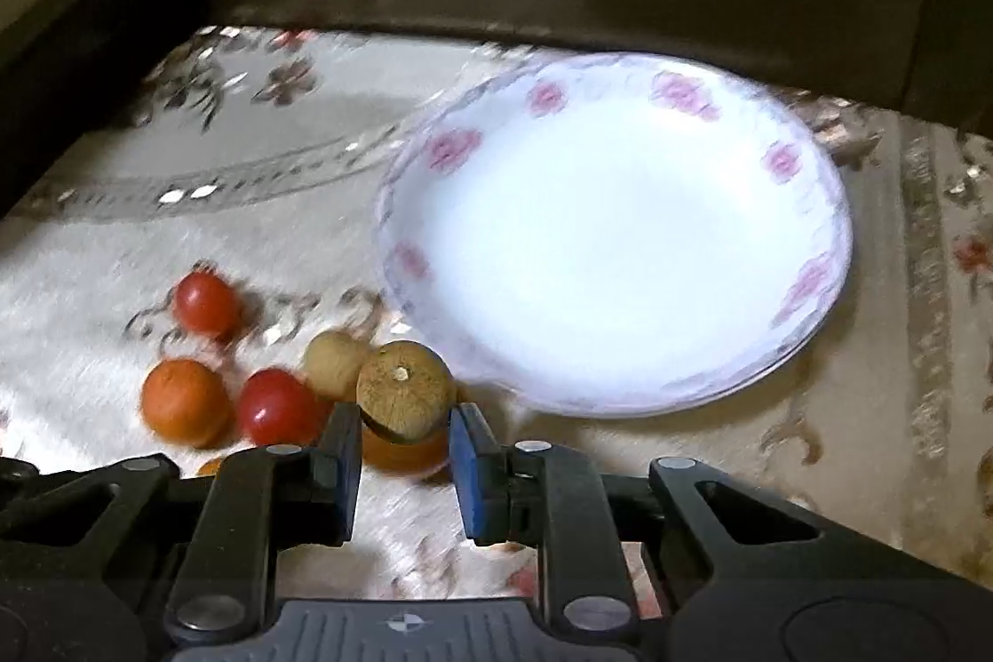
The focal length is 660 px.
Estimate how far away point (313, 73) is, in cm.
38.2
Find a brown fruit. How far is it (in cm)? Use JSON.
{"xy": [333, 357], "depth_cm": 22.9}
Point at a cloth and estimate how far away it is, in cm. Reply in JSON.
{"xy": [935, 418], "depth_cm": 17.1}
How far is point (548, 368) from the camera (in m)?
0.22
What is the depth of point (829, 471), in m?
0.17
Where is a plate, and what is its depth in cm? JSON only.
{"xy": [599, 233], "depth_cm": 25.5}
